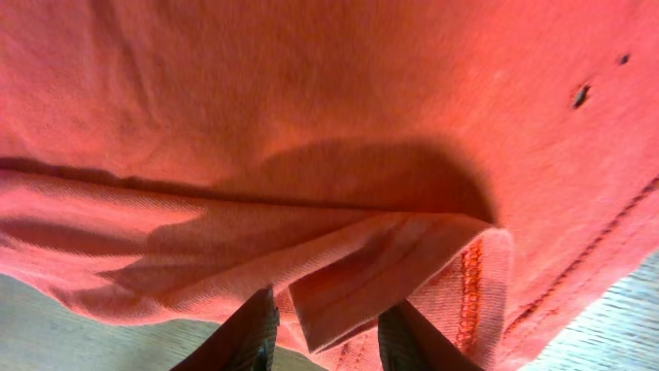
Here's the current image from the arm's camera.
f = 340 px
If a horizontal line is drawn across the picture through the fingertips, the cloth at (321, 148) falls above it.
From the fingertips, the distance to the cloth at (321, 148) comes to 4.8 cm.
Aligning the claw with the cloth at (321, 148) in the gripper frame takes 0.2 cm to the left and 3.6 cm up.
